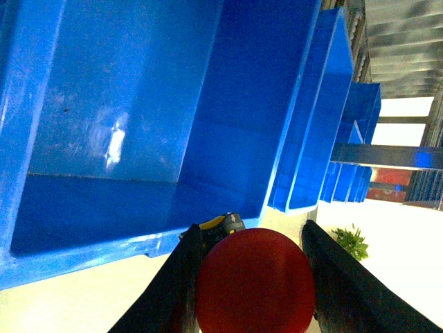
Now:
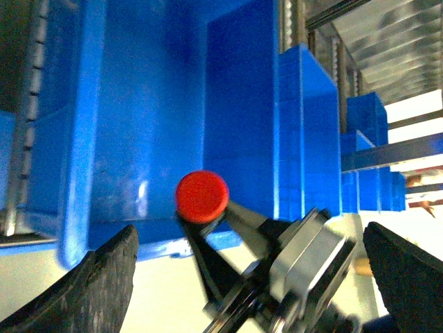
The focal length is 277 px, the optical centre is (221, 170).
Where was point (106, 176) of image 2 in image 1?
[71, 117]
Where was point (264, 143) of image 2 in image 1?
[272, 120]
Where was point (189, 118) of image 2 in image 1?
[189, 64]
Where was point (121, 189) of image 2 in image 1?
[87, 137]
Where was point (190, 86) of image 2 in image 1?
[199, 23]
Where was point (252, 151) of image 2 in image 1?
[255, 125]
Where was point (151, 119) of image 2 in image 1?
[143, 54]
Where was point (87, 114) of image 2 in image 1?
[44, 27]
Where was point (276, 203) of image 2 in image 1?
[268, 192]
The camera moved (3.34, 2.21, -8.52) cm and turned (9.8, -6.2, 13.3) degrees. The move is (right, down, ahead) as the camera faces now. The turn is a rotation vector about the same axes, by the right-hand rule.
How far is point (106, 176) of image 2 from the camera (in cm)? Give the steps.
Match in image 1: (71, 117)
Lens distortion: small
Corrected for the turn = (71, 117) rotated by (-9.8, 6.2, -13.3) degrees = (106, 196)
Disparity in y = 196 - 176 = 20 px
Pixels from centre = 196 - 170 = 26 px
Depth = (focal length × move down - pixels from centre × move ahead) / disparity = (277 × 2.21 - 26 × (-8.52)) / 20 = (612.17 - (-221.52)) / 20 = 833.69 / 20 = 41.7 cm
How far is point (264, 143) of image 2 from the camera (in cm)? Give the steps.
Match in image 1: (272, 120)
Lens distortion: small
Corrected for the turn = (272, 120) rotated by (-9.8, 6.2, -13.3) degrees = (295, 153)
Disparity in x = 295 - 264 = 31 px
Pixels from centre = 295 - 221 = 74 px
Depth = (focal length × move right - pixels from centre × move ahead) / disparity = (277 × 3.34 - 74 × (-8.52)) / 31 = (925.18 - (-630.48)) / 31 = 1555.66 / 31 = 50.2 cm
